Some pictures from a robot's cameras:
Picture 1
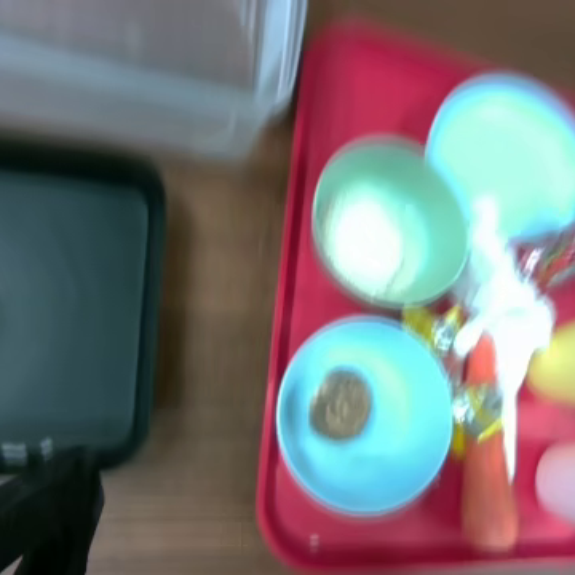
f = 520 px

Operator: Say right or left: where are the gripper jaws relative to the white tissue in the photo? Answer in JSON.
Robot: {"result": "left"}
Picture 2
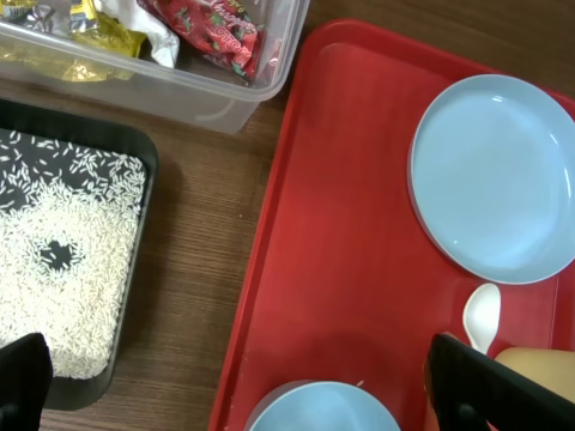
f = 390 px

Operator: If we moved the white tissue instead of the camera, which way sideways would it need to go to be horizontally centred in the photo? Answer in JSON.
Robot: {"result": "right"}
